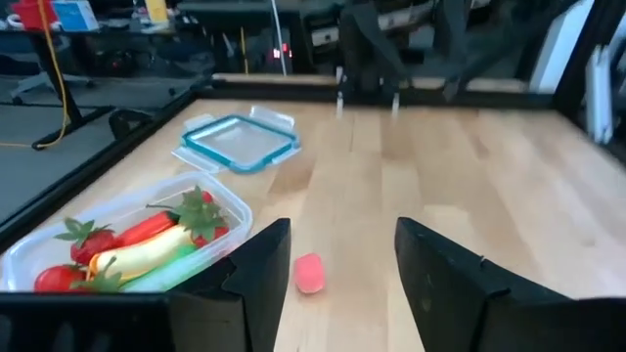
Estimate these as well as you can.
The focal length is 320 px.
Which side of the tupperware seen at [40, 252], left or right from the camera's view, is nearer to the red pepper seen at [159, 221] for a hand to reach in?
Answer: right
To widen the gap between the red pepper seen at [159, 221] and the small red fruit seen at [55, 279] by moving only the small red fruit seen at [55, 279], should it be shoved left or right in the image?
Answer: left
If the screen darkens row by row starting at the top, which of the small red fruit seen at [55, 279] or the red pepper seen at [159, 221] goes dark first?
Answer: the red pepper
If the gripper moves right in the camera's view, relative to the tupperware is it heading away from it or toward it?
Answer: away from it
